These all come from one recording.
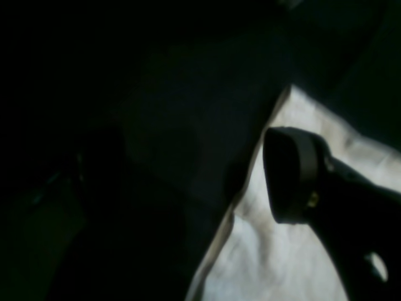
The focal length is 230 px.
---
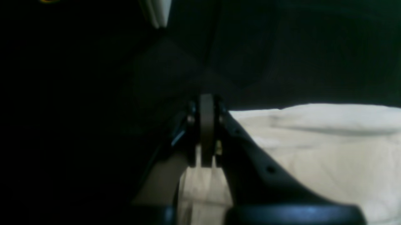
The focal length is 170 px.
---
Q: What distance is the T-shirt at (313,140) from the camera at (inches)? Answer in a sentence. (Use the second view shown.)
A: The distance between the lens and the T-shirt at (313,140) is 9.6 in.
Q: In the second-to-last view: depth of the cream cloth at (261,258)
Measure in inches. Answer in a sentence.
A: The range from the camera to the cream cloth at (261,258) is 7.0 in.
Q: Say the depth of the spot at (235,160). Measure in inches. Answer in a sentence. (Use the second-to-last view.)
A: The depth of the spot at (235,160) is 6.9 in.
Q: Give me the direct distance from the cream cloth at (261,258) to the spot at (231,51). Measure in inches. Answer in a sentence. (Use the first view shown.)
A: The Euclidean distance from the cream cloth at (261,258) to the spot at (231,51) measures 6.5 in.
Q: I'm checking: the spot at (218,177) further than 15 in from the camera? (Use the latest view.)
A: nope
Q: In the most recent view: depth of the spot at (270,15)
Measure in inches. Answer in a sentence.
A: Measured from the camera, the spot at (270,15) is 10.3 in away.
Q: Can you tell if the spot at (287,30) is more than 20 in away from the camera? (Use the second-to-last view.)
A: nope
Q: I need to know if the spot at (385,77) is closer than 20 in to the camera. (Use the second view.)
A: yep
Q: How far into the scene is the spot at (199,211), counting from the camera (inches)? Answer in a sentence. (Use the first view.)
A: The depth at the spot at (199,211) is 6.7 in.
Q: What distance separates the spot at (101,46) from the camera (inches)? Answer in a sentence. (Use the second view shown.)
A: The spot at (101,46) appears at a camera distance of 10.4 in.
